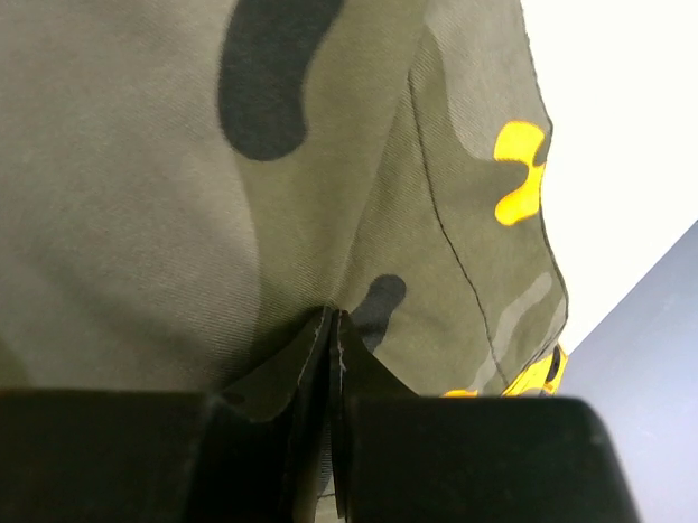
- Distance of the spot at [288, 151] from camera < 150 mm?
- Yep
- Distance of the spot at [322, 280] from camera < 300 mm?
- Yep
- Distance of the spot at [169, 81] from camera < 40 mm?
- Nope
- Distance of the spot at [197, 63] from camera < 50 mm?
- Nope
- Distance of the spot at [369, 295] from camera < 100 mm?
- Nope
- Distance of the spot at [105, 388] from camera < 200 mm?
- Yep
